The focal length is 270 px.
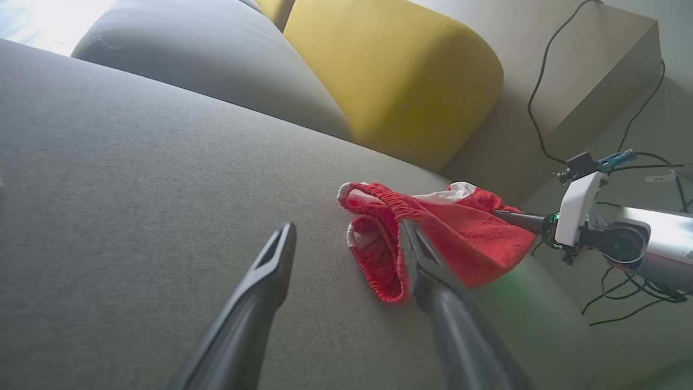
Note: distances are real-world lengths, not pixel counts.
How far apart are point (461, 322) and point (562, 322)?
515 mm

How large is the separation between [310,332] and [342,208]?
140mm

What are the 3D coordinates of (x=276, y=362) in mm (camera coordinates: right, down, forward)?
(-40, 90, 150)

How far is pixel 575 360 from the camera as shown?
0.368 m

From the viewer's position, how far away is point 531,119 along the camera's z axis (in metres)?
0.691

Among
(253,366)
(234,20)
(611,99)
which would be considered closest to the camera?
(253,366)

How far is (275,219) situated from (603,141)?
0.927 metres

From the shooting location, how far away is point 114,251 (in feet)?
0.470

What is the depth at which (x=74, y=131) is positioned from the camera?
184mm

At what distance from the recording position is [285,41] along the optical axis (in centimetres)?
99.4

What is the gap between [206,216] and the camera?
190 mm

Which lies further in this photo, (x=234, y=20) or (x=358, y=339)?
(x=234, y=20)

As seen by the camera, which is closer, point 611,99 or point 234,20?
point 611,99

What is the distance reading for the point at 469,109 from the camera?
2.318 ft

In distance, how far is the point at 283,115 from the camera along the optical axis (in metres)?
0.583

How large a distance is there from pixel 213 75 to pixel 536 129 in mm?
775

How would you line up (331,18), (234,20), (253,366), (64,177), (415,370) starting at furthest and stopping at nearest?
(331,18)
(234,20)
(415,370)
(64,177)
(253,366)

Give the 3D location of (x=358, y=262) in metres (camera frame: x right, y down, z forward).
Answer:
(0.011, 0.051, 0.236)

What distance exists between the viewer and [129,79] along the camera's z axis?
0.278 meters

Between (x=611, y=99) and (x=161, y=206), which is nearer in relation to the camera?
(x=161, y=206)

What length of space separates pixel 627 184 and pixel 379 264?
0.791m

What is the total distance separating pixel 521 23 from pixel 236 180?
36.63 inches

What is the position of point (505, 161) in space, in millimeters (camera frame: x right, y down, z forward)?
(447, -127, 735)
